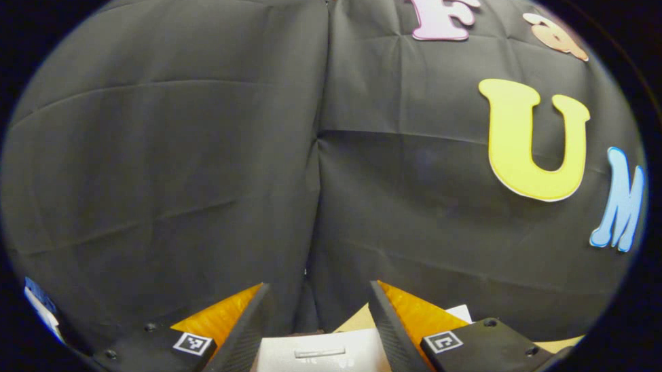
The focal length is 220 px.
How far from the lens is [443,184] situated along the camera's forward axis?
1.724ft

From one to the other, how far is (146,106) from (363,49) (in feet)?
2.261

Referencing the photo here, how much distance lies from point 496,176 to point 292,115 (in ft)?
2.022

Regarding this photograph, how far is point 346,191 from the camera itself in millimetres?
720

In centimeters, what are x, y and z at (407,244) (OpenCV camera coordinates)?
(23.4, 19.6, 60.5)

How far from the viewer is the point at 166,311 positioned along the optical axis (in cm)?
42.9

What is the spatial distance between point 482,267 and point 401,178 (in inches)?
15.34

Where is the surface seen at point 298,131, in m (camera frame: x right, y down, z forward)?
(-0.102, -0.198, 0.661)

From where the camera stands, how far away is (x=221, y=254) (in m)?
0.557

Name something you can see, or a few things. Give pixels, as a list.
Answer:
- lid (324, 357)

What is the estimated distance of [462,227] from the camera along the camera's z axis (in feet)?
1.645

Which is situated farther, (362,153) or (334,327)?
(334,327)

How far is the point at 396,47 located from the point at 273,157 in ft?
1.850

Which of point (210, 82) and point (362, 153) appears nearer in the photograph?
point (210, 82)

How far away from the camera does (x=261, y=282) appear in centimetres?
65.6

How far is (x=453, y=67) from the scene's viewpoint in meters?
0.448

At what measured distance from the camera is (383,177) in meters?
0.634
